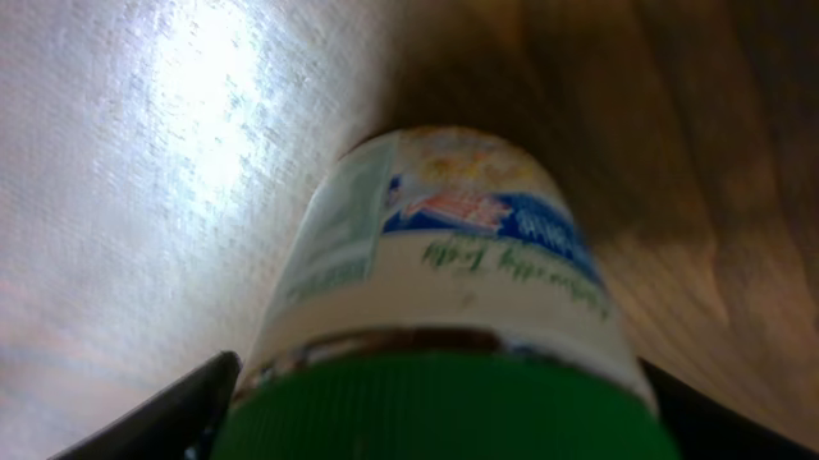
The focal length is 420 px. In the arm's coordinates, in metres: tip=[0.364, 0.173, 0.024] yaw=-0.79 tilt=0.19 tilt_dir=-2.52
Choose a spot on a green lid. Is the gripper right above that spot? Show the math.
Green lid: at (428, 406)
Where the gripper would land: (409, 277)
Error right in the picture: about 0.003 m
Error up in the picture: about 0.042 m (measured parallel to the ground, though from here the point appears below the landing spot)
Picture right, in the arm's axes = (cos(yaw), sin(yaw)) = (cos(-0.79), sin(-0.79)) = (0.704, -0.710)
Picture up, in the arm's axes = (-sin(yaw), cos(yaw)) = (0.710, 0.704)
Move = error right * picture right + error up * picture up = 0.003 * (0.704, -0.710) + 0.042 * (0.710, 0.704) = (0.032, 0.027) m
New position = tip + move = (0.364, 0.173) + (0.032, 0.027) = (0.396, 0.200) m
Distance to move = sqrt(0.032^2 + 0.027^2) = 0.042 m
Lined up (within 0.02 m)? 0.042 >= 0.02, so no
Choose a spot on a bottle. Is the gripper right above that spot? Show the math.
Bottle: at (442, 352)
Where the gripper would land: (409, 277)
Error right in the picture: about 0.005 m
Error up in the picture: about 0.043 m (measured parallel to the ground, though from here the point appears below the landing spot)
Picture right, in the arm's axes = (cos(yaw), sin(yaw)) = (cos(-0.79), sin(-0.79)) = (0.704, -0.710)
Picture up, in the arm's axes = (-sin(yaw), cos(yaw)) = (0.710, 0.704)
Move = error right * picture right + error up * picture up = 0.005 * (0.704, -0.710) + 0.043 * (0.710, 0.704) = (0.034, 0.027) m
New position = tip + move = (0.364, 0.173) + (0.034, 0.027) = (0.398, 0.200) m
Distance to move = sqrt(0.034^2 + 0.027^2) = 0.043 m
Lined up (within 0.02 m)? 0.043 >= 0.02, so no
